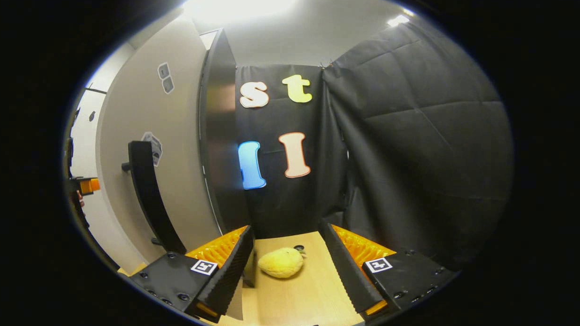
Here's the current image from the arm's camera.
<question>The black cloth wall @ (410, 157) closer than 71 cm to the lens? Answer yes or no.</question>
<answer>yes</answer>
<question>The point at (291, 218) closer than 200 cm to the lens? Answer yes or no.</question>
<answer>yes</answer>
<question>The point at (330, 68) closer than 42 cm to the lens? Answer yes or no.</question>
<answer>no</answer>
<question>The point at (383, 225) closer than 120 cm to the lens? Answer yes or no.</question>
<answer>yes</answer>
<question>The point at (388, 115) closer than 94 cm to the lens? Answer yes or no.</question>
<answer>yes</answer>
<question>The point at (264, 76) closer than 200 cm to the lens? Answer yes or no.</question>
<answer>yes</answer>
